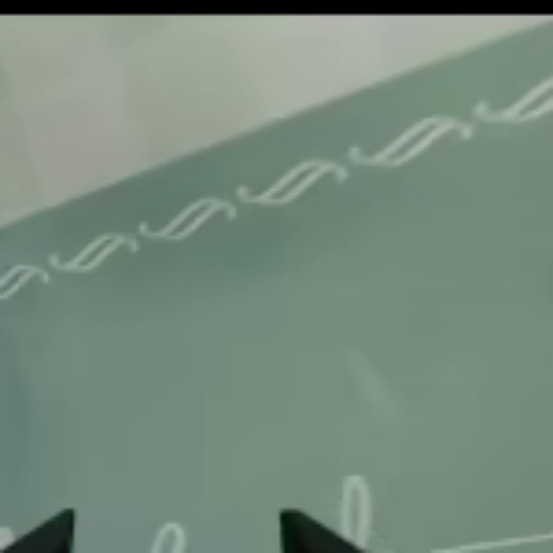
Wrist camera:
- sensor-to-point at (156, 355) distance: 277 mm
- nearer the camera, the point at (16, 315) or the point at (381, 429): The point at (381, 429)
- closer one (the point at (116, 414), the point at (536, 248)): The point at (536, 248)
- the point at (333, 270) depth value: 257 mm
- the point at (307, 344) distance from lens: 260 mm
